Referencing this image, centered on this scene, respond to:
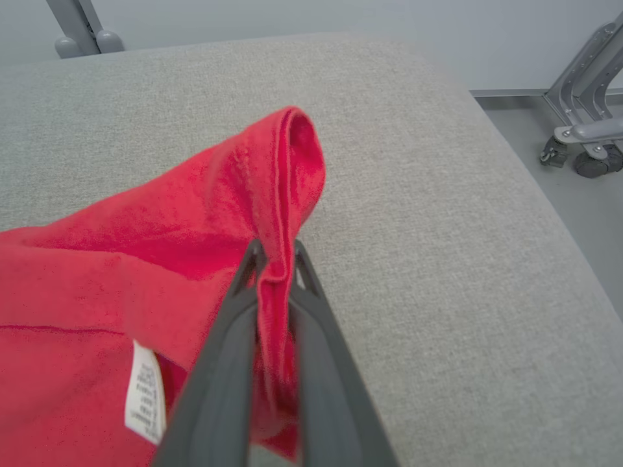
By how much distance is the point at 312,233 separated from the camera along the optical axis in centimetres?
19.1

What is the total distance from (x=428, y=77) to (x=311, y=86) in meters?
0.11

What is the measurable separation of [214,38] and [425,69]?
0.40m

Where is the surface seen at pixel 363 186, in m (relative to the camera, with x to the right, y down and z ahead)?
(0.033, -0.031, 0.214)

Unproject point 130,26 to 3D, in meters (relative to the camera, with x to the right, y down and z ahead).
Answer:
(-0.299, -0.344, 0.483)

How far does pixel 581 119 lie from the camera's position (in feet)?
2.40

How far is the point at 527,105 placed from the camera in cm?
78.3

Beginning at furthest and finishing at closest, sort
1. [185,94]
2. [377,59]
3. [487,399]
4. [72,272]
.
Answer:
1. [377,59]
2. [185,94]
3. [487,399]
4. [72,272]

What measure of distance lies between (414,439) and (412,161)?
169 millimetres

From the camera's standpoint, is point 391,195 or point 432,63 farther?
point 432,63

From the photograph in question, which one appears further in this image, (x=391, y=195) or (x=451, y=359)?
(x=391, y=195)

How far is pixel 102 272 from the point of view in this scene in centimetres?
12.4

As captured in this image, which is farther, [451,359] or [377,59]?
[377,59]

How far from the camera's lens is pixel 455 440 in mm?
150

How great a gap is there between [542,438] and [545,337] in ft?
0.17

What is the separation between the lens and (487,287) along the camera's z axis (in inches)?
7.59

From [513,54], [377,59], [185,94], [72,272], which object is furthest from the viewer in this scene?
[513,54]

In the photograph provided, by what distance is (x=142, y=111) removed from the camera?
22.9 centimetres

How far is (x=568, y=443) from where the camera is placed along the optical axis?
0.504 feet

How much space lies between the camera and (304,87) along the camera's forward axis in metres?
0.26

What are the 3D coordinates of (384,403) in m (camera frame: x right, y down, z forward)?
(0.034, 0.080, 0.152)

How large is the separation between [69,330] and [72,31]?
57.7 cm

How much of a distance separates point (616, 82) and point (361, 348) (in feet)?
3.18
